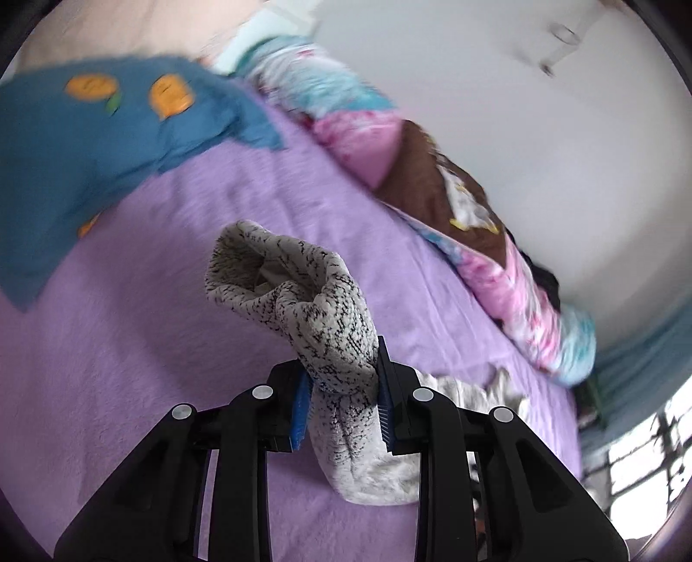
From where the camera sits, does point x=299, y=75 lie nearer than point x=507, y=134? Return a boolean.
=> true
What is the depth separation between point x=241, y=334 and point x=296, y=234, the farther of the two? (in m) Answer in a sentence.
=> The front-to-back separation from point x=241, y=334 back to point x=296, y=234 is 0.174 m.
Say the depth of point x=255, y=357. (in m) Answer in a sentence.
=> The distance from the camera to point x=255, y=357 is 0.269 m.
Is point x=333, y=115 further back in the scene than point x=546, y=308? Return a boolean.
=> false
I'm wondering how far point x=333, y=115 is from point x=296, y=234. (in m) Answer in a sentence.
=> Going straight from point x=296, y=234 to point x=333, y=115 covers 0.461 m.
